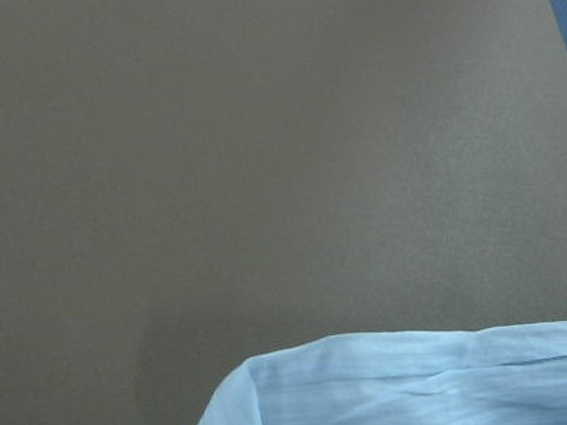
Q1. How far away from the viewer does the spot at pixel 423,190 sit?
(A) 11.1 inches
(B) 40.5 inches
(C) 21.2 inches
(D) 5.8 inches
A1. A

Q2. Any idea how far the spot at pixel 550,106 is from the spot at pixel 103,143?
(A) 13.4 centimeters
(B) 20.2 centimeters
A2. B

